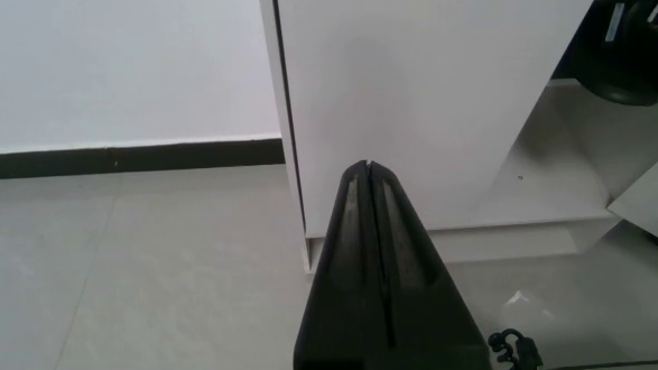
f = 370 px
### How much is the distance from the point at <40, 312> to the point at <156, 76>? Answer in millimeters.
458mm

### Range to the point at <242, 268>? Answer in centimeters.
68.4cm

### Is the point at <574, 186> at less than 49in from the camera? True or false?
True

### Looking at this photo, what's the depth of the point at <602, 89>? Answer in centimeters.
38.1cm

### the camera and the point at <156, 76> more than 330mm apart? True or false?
True

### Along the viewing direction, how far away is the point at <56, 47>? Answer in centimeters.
60.3cm

